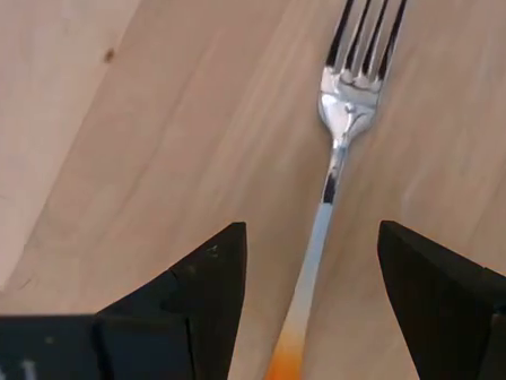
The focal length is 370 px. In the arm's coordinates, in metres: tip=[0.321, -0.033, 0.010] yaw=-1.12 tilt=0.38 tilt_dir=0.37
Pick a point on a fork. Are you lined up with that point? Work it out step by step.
Fork: pixel (336, 154)
Going straight down, the gripper lands at: (310, 239)
Gap right in the picture ≈ 0.009 m
Gap up in the picture ≈ 0.028 m
Picture right, in the arm's axes = (cos(yaw), sin(yaw)) = (cos(-1.12), sin(-1.12)) = (0.436, -0.900)
Picture up, in the arm's axes = (-sin(yaw), cos(yaw)) = (0.900, 0.436)
Move = gap right × picture right + gap up × picture up = 0.009 × (0.436, -0.900) + 0.028 × (0.900, 0.436) = (0.029, 0.004) m
Goal = tip + move = (0.321, -0.033) + (0.029, 0.004) = (0.350, -0.029) m
Length of the move = √(0.029² + 0.004²) = 0.029 m
Lined up (within 0.02 m)? 0.029 ≥ 0.02, so no
